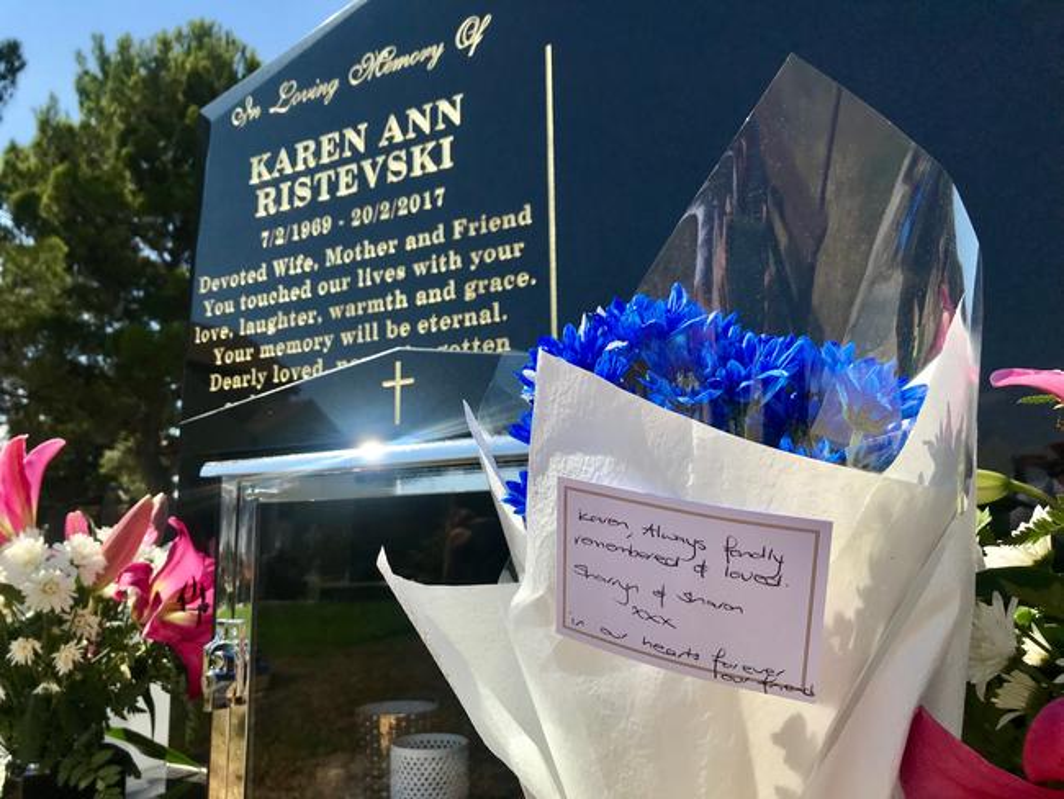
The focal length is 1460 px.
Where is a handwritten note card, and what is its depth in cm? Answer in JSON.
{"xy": [694, 586], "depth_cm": 61.6}
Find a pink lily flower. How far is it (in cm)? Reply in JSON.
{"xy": [182, 604], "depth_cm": 106.6}
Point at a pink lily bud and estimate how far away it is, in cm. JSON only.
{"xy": [125, 541], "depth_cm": 104.8}
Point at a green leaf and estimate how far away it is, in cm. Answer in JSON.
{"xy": [151, 747], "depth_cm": 111.5}
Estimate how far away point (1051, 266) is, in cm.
112.7
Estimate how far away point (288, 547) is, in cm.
95.4
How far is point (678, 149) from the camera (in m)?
1.358
